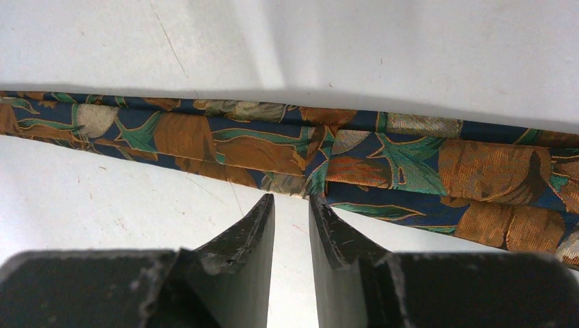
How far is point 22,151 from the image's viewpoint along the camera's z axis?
0.917 ft

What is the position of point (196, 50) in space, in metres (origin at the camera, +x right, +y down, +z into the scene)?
(-0.063, -0.075, 0.193)

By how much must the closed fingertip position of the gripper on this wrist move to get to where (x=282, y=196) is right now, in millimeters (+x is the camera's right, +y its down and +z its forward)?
(-6, 5, 58)

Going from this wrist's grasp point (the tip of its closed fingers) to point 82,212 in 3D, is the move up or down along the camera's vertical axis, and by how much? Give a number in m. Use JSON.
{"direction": "down", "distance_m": 0.029}

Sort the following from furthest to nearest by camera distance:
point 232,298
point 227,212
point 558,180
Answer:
point 227,212 → point 558,180 → point 232,298

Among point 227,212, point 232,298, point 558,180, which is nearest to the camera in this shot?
point 232,298

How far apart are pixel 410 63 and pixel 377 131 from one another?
40mm

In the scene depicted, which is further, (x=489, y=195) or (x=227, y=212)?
(x=227, y=212)

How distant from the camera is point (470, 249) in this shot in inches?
7.11

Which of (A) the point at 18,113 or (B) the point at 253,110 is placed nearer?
(B) the point at 253,110

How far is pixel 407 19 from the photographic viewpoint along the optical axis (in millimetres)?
151

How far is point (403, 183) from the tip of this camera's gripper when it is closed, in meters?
0.066

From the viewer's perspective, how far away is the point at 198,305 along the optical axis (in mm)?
49

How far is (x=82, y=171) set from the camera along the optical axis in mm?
263

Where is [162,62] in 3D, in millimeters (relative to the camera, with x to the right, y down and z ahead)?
(-90, -71, 203)

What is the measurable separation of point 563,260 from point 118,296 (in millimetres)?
211

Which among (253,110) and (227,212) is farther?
(227,212)

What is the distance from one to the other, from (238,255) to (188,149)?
0.468ft

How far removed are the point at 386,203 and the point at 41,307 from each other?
16.5cm

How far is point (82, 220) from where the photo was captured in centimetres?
28.5

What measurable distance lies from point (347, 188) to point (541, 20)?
0.123m

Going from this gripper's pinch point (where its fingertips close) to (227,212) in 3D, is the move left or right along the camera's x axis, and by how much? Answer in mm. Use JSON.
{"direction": "left", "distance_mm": 49}

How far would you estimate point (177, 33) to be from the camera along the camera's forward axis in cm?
19.3

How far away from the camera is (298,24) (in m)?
0.169

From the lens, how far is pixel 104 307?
0.030 m

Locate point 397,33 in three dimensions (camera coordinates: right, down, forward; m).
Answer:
(0.056, -0.069, 0.155)

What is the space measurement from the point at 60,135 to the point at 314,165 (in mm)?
215
